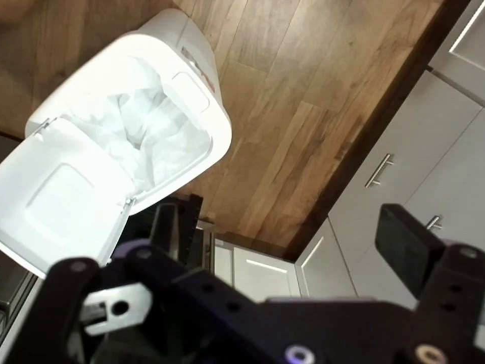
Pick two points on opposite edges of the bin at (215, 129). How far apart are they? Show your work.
Actual span ≈ 32.5 cm
Opposite edges: (54, 91), (155, 203)
Span in pixels = √((155 − 54)² + (203 − 91)²) = 151 px
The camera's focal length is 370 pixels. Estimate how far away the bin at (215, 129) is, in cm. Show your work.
Depth = focal length × actual span / span in pixels = 370 × 32.5 / 151 = 79.6 cm
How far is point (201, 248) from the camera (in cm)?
150.1
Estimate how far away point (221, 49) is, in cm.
120.0
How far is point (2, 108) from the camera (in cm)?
136.2
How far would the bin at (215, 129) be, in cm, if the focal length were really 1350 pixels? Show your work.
Depth = focal length × actual span / span in pixels = 1350 × 32.5 / 151 = 290.6 cm
